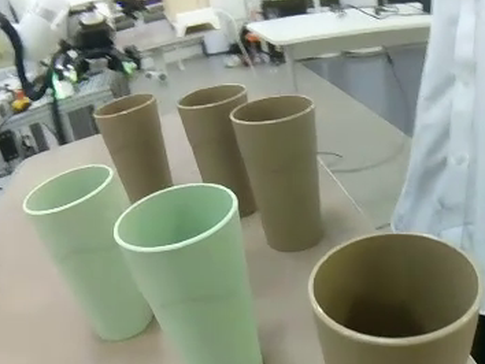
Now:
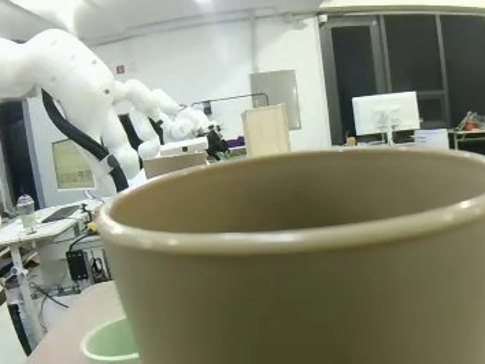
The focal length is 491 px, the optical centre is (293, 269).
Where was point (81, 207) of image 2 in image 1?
[4, 88]
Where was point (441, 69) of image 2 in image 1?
out of view
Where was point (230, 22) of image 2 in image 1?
out of view
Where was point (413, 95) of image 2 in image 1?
out of view
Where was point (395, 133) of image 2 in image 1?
out of view
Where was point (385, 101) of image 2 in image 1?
out of view
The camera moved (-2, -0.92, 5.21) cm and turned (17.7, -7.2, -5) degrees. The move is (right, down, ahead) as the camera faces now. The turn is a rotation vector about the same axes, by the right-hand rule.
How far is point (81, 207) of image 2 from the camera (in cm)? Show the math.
Match in image 1: (4, 88)
Lens distortion: too large to triangulate
Depth ≈ 296.2 cm
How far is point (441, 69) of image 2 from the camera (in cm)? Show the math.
Match in image 1: out of view, so can't triangulate
Depth ≈ 559.4 cm
